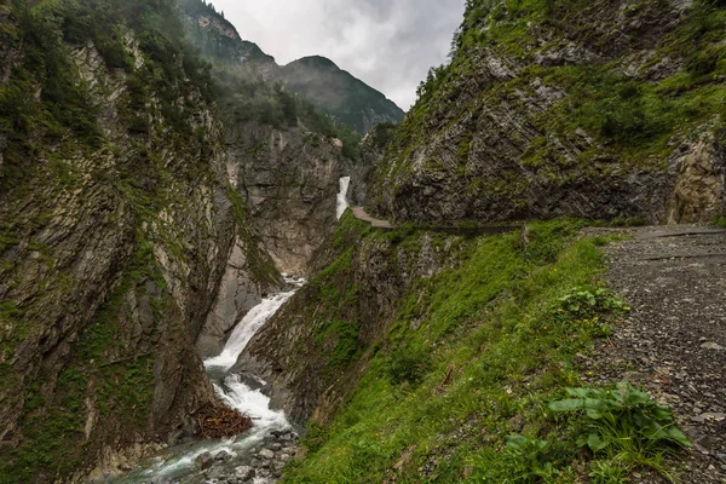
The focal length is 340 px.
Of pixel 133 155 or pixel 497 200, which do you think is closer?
pixel 497 200

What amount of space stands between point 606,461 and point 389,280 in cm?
2105

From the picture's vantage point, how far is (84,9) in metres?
36.5

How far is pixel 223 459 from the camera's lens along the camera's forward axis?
1847cm

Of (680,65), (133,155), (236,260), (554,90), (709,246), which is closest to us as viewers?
(709,246)

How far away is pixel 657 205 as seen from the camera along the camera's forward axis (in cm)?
1320

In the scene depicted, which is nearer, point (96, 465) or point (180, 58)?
point (96, 465)

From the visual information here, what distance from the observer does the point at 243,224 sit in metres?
51.4

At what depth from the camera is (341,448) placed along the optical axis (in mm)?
9578

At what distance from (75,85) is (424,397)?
129ft

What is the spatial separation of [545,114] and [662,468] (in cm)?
2117

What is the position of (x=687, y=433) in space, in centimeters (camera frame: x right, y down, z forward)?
(293, 173, 302)

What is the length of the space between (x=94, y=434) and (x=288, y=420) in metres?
10.9

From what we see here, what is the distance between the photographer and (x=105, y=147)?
85.5ft

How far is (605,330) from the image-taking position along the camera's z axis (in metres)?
5.10

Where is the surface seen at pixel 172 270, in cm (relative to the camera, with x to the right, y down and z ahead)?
(-1694, 253, 2980)

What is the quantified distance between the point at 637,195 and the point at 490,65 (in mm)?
16632

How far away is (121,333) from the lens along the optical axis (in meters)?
21.3

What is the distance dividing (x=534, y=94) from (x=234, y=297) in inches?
1450

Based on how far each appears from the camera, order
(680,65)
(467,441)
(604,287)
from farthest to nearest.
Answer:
(680,65) > (604,287) > (467,441)

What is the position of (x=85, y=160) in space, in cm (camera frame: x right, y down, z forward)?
(-2000, -588, 2414)

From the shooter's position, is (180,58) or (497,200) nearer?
(497,200)

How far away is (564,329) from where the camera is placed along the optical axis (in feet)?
18.5
